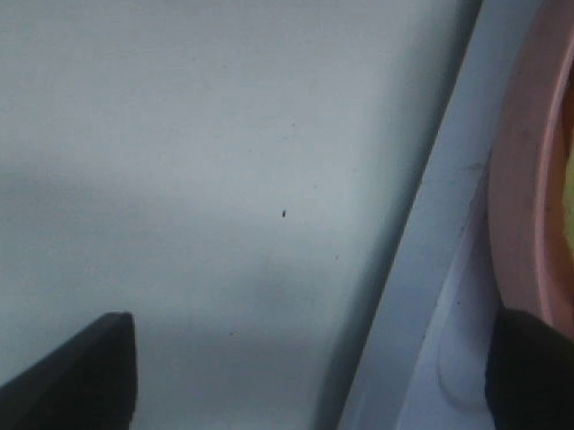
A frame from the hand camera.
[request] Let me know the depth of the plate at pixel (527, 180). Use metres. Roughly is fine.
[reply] Approx. 0.17 metres
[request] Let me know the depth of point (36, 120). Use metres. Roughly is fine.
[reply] Approx. 0.17 metres
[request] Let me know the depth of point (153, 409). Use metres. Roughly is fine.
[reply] Approx. 0.21 metres
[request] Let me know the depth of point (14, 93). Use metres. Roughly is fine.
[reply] Approx. 0.17 metres
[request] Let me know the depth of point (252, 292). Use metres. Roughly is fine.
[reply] Approx. 0.22 metres
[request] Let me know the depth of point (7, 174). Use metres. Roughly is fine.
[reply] Approx. 0.17 metres
